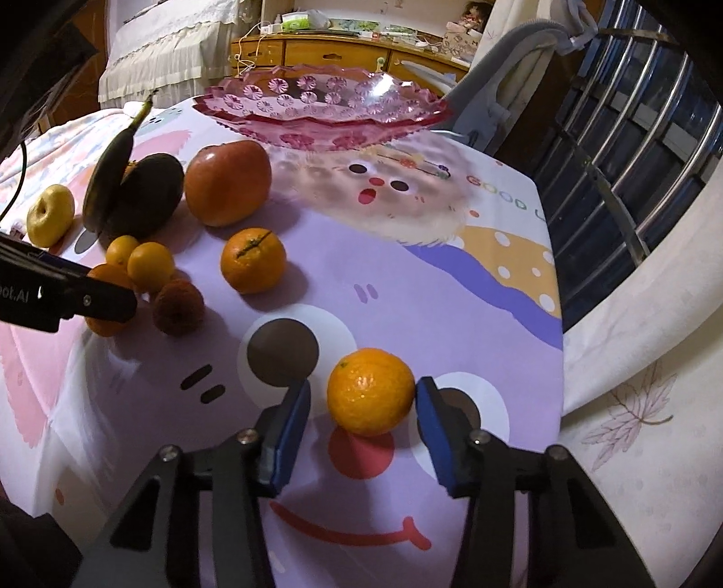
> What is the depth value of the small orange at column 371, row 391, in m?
Its depth is about 0.106 m.
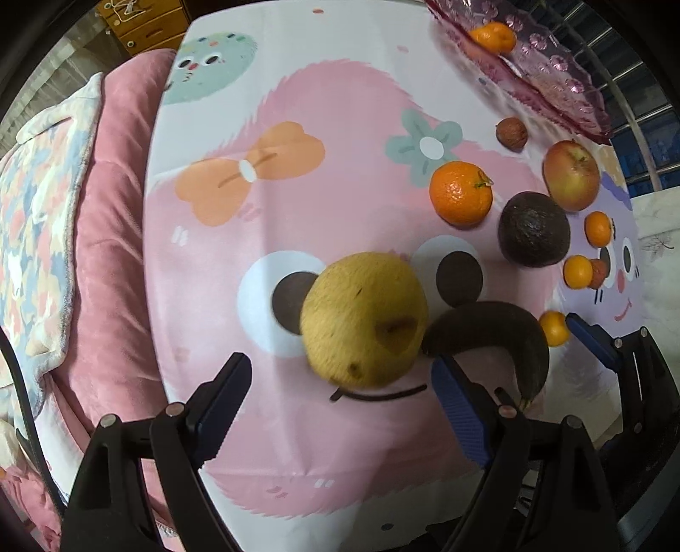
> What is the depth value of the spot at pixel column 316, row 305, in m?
Its depth is about 0.119 m.
